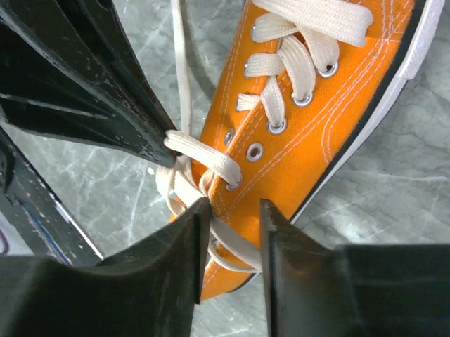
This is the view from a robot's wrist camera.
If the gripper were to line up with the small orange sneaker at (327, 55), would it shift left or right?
The side of the gripper that the small orange sneaker at (327, 55) is on is the right.
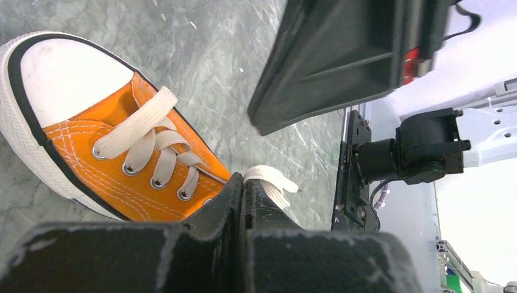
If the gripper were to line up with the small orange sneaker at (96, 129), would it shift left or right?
The side of the gripper that the small orange sneaker at (96, 129) is on is the left.
